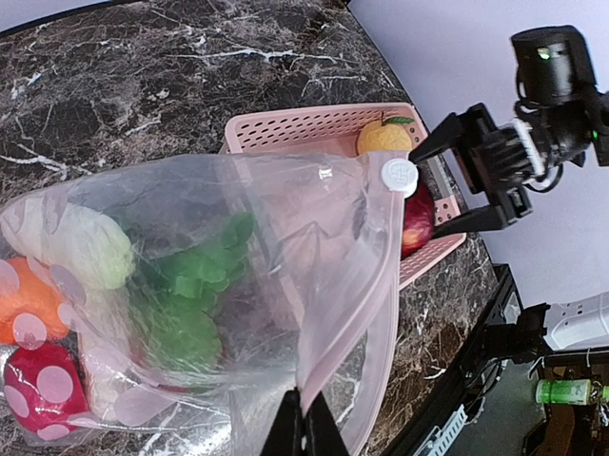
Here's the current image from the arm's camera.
What's the depth to point (166, 164) (metres)?
Answer:
0.312
What's the depth to point (38, 239) (metres)?
Answer:
0.209
What's the depth to point (481, 387) (metres)?
Answer:
0.490
